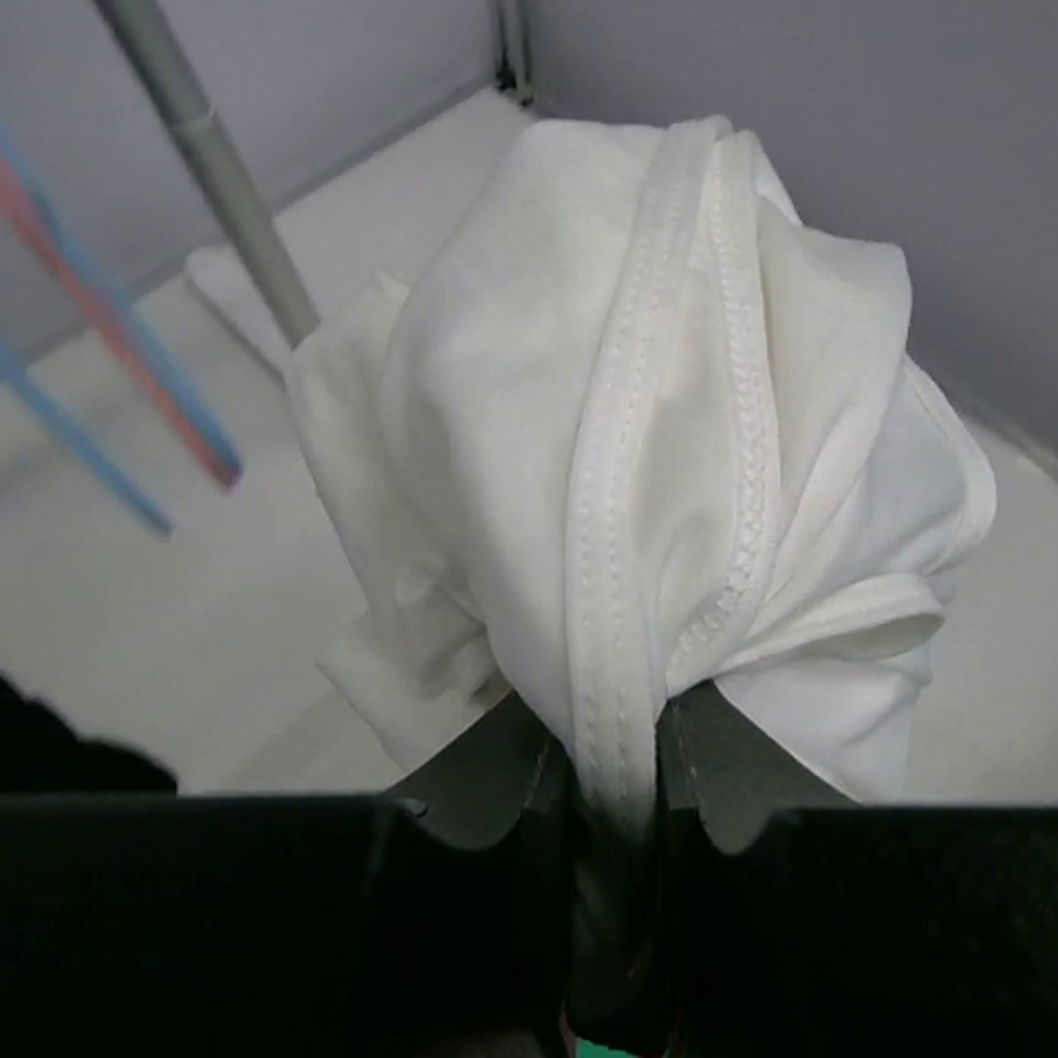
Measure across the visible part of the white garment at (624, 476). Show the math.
Physical size ≈ 11.0 cm
Edges: (332, 514), (966, 433)
Apparent size = √((966 − 332)² + (514 − 433)²) = 639 px
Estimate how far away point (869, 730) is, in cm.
14.5
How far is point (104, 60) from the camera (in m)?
0.548
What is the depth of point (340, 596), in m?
0.544
